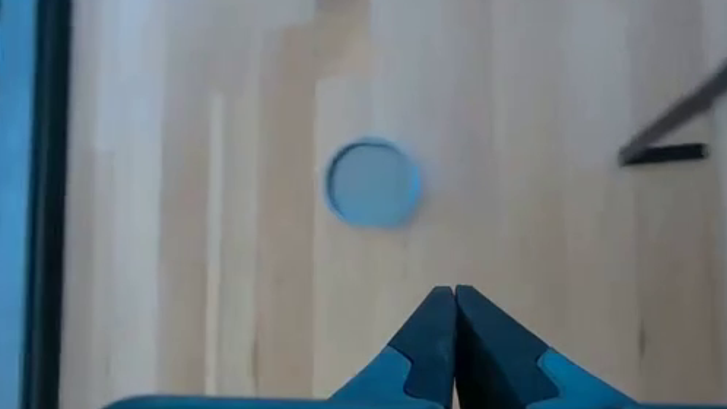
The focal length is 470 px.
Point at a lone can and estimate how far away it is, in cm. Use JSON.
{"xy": [372, 184], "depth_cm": 34.3}
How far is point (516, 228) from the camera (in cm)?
33.9
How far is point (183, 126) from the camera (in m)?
0.401
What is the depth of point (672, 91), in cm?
32.1
